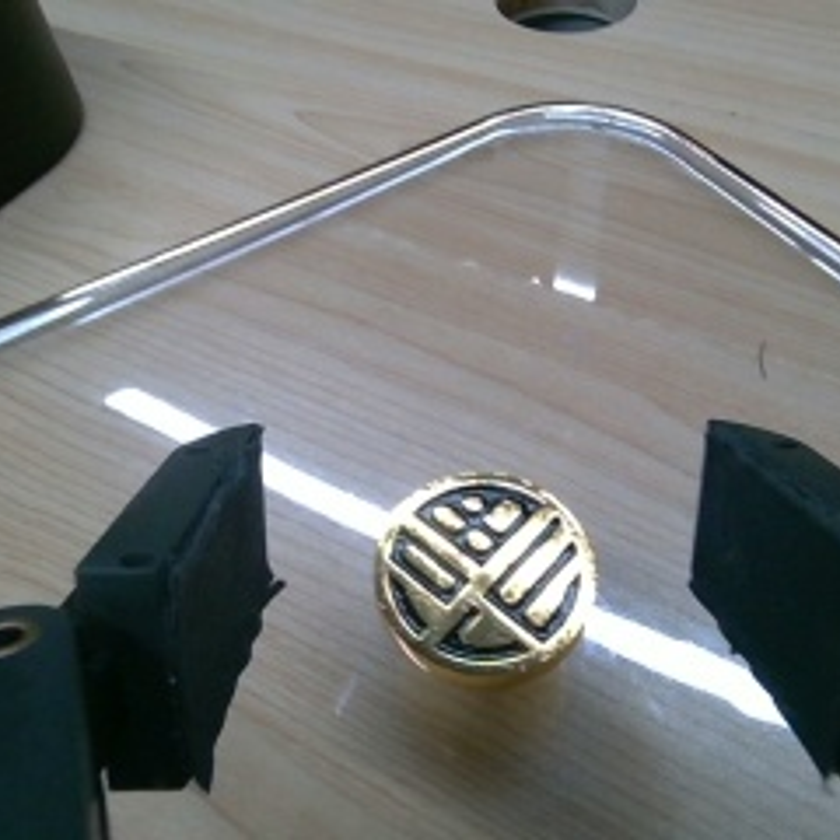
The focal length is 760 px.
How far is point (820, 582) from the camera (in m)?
0.07
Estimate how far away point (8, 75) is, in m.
0.20
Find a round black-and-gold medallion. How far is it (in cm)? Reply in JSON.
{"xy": [484, 547], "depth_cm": 11.4}
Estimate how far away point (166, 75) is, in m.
0.26
